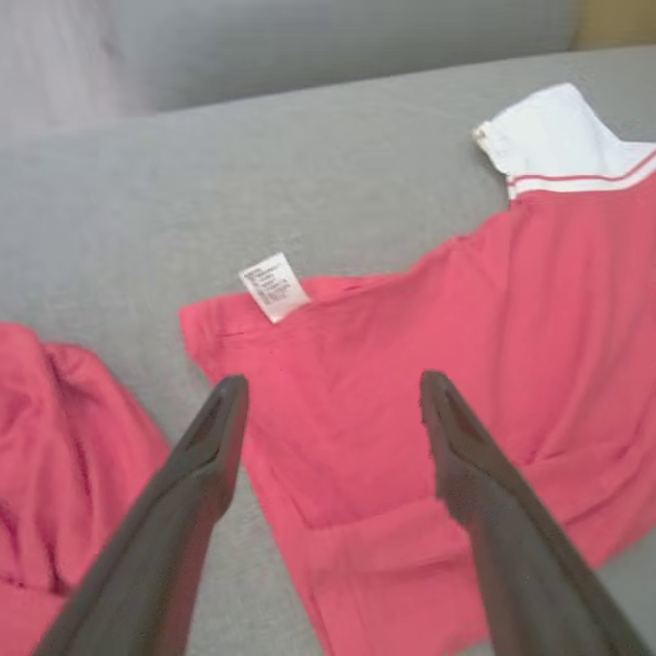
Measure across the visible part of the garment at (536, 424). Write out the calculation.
Physical span: about 19.5 cm
Endpoints: (430, 252), (615, 552)
Span in pixels = sqrt((615 - 430)^2 + (552 - 252)^2) = 352 px
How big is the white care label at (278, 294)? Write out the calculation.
Physical span: about 3.1 cm
Endpoints: (260, 262), (289, 313)
Span in pixels = sqrt((289 - 260)^2 + (313 - 262)^2) = 59 px
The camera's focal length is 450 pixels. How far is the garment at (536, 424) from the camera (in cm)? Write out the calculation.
Depth = focal length * physical span / span in pixels = 450 * 19.5 / 352 = 24.9 cm
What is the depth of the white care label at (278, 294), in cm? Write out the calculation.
Depth = focal length * physical span / span in pixels = 450 * 3.1 / 59 = 23.6 cm
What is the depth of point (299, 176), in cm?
30.5
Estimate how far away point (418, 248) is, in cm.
29.3
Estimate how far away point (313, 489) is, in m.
0.228
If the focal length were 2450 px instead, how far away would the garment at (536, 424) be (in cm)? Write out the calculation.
Depth = focal length * physical span / span in pixels = 2450 * 19.5 / 352 = 135.7 cm
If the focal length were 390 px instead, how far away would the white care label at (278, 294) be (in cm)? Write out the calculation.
Depth = focal length * physical span / span in pixels = 390 * 3.1 / 59 = 20.5 cm
